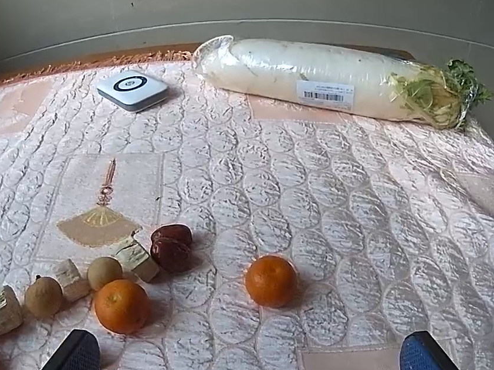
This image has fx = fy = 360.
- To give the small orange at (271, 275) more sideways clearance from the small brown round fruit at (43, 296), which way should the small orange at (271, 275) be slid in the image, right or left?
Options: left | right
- right
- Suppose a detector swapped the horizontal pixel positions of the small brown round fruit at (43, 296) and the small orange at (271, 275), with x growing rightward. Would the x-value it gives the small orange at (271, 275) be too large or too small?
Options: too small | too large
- too small
